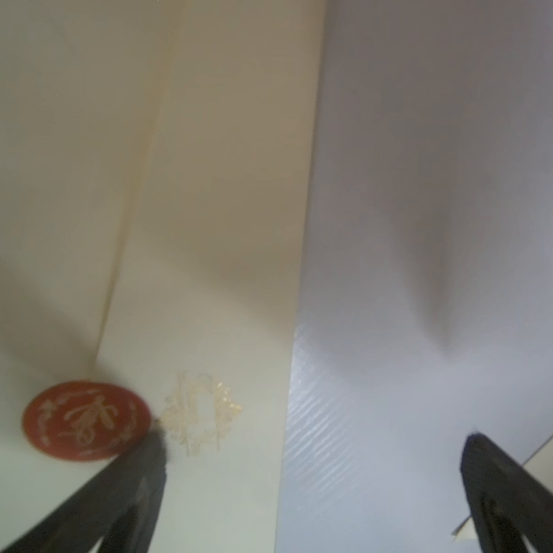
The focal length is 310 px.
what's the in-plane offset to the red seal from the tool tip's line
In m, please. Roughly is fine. left 0.06 meters / up 0.01 meters
